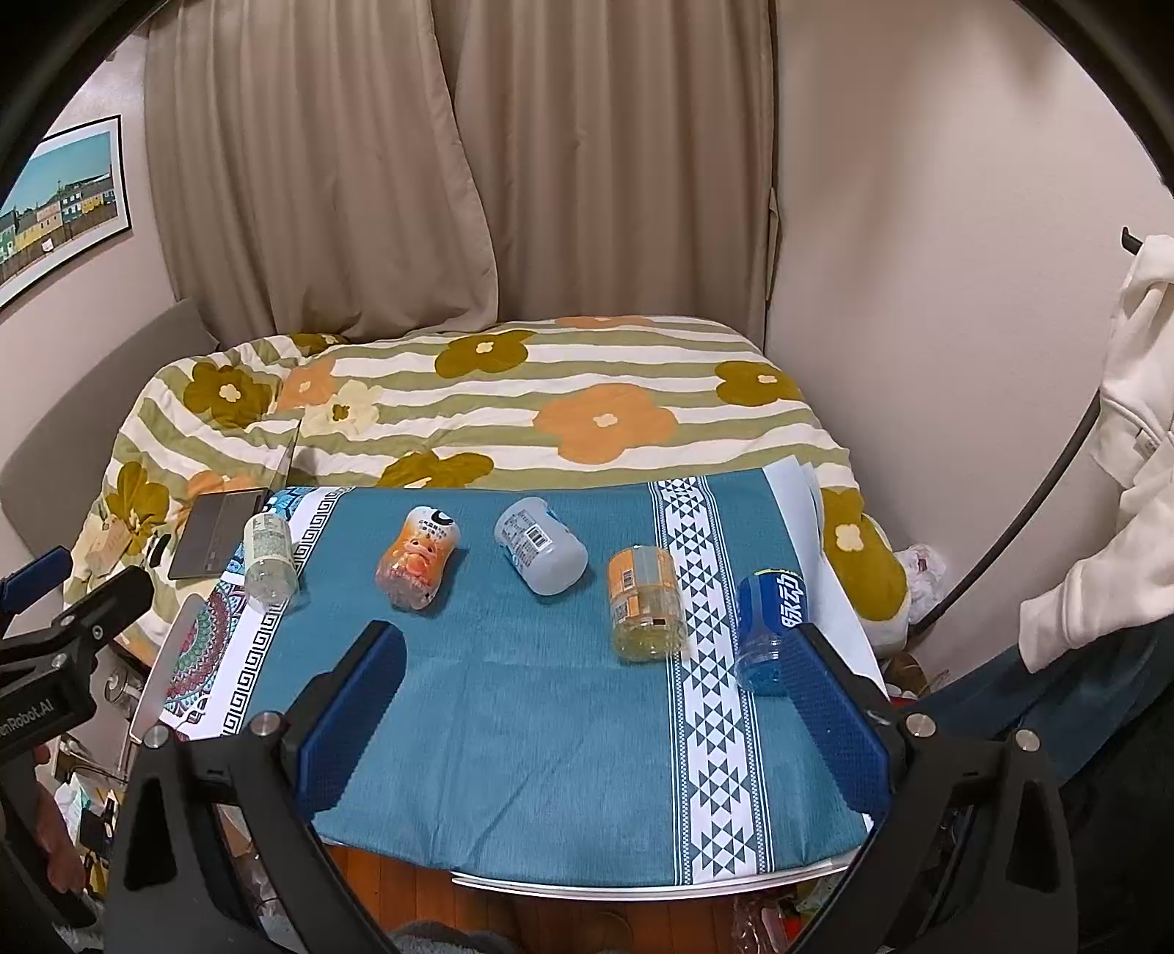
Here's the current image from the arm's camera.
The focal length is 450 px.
> Suppose someone rolled the blue cup at (769, 633) directly at the orange cartoon cup at (416, 558). Would it head toward the left or right of the photo?
left
> Which way does the orange-label cup at (645, 602) slide in the picture if it's pulled away from the orange cartoon cup at (416, 558), left or right?
right
> If the camera were level and pointing due north, would the blue cup at (769, 633) be toward the east or west?
east
